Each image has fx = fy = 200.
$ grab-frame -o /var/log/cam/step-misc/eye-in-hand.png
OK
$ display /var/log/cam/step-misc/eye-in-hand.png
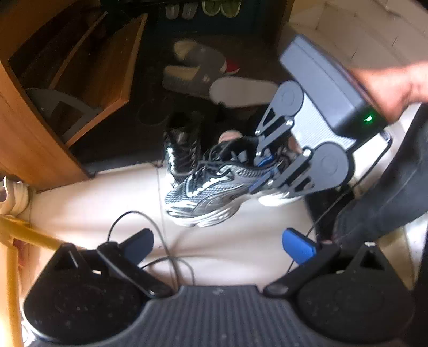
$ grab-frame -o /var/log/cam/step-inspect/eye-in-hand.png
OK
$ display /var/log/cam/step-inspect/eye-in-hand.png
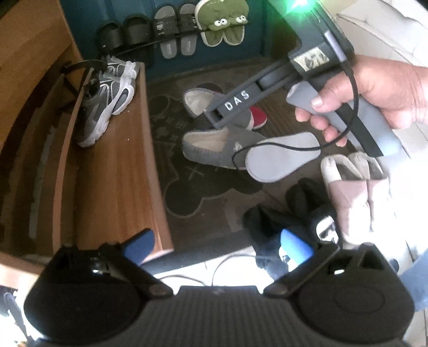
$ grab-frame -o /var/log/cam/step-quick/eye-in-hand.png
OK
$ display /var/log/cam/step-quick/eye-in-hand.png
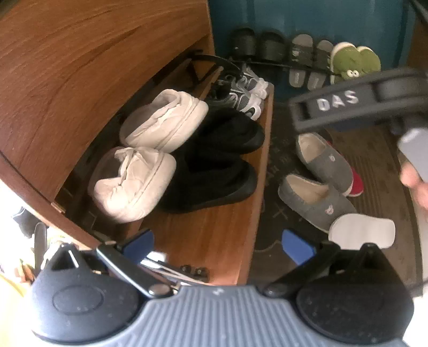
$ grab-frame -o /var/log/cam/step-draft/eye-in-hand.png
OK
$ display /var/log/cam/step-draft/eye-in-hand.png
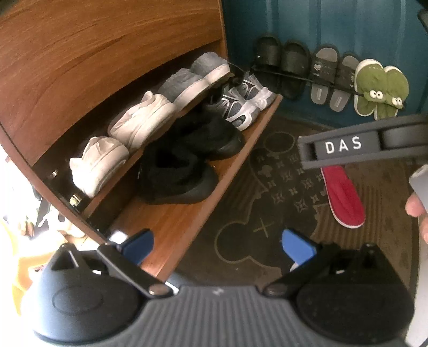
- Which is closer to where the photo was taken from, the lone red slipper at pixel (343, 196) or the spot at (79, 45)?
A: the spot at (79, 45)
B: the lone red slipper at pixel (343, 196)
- A
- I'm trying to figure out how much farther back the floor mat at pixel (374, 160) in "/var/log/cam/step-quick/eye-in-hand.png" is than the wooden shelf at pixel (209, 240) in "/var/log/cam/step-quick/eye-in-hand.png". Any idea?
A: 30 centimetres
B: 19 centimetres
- A
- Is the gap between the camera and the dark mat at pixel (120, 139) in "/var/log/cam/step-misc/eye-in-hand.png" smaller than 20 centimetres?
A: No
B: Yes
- A
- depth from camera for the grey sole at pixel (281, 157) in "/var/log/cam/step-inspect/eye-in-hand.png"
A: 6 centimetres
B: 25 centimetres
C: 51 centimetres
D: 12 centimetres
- C
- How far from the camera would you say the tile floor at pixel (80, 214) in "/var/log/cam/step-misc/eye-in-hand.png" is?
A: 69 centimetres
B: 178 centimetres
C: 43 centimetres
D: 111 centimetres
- C
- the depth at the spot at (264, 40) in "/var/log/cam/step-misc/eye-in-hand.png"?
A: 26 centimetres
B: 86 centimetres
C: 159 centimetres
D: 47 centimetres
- B
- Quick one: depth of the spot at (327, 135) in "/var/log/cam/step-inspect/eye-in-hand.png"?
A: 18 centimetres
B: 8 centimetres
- A
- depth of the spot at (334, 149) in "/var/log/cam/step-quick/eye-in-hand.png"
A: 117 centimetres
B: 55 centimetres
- B
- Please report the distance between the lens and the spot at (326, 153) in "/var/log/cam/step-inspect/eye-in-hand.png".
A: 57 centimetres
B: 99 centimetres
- A
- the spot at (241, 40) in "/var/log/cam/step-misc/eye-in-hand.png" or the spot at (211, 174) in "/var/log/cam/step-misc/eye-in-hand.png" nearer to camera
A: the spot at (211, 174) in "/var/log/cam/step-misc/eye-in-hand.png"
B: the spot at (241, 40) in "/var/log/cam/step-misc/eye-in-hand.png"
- A
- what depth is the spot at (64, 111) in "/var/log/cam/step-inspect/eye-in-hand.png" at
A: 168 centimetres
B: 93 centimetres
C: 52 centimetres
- C
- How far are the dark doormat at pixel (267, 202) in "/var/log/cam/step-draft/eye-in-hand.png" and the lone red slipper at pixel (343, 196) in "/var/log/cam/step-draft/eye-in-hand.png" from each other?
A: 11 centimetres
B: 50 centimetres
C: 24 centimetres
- C
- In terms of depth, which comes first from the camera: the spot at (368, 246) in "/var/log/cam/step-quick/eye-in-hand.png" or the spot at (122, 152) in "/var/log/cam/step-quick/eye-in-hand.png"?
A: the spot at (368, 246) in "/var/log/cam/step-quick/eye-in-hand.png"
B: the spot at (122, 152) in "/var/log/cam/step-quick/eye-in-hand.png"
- A
